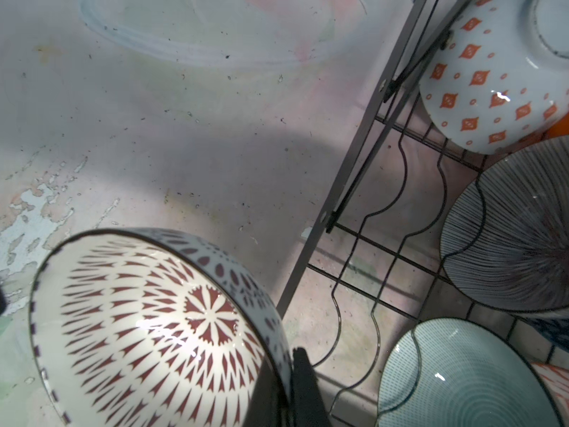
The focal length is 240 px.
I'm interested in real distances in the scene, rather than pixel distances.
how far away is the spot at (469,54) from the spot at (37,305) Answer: roughly 27.6 centimeters
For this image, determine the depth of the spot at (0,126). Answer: roughly 21.9 centimeters
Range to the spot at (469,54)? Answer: roughly 17.0 centimeters
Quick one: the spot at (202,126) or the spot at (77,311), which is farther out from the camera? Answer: the spot at (202,126)
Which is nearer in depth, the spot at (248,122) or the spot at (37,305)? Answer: the spot at (37,305)
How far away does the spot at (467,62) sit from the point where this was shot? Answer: roughly 17.1 centimeters
